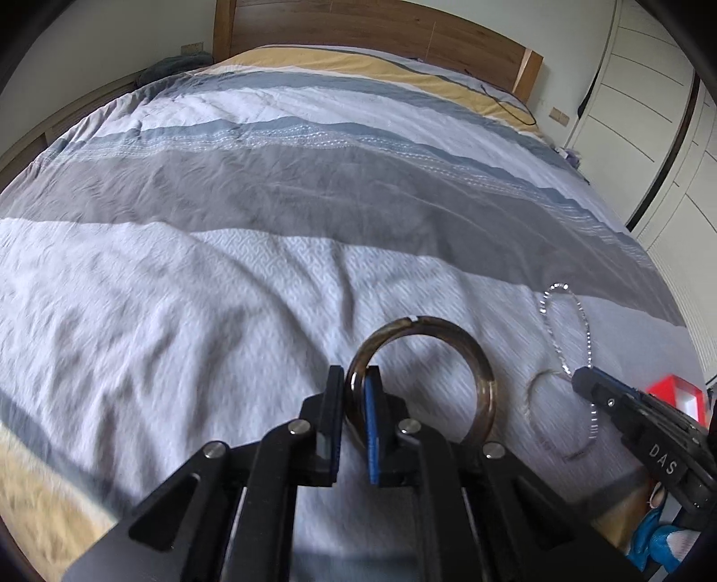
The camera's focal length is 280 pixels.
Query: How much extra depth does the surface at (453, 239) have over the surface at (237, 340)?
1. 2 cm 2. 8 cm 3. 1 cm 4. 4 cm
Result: 2. 8 cm
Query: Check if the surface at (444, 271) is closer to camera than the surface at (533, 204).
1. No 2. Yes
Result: 2. Yes
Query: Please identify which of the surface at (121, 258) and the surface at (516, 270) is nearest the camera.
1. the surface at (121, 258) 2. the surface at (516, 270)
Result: 1. the surface at (121, 258)
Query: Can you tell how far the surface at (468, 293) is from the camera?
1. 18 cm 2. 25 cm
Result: 1. 18 cm
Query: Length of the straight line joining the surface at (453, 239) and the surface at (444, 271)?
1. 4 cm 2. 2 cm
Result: 1. 4 cm
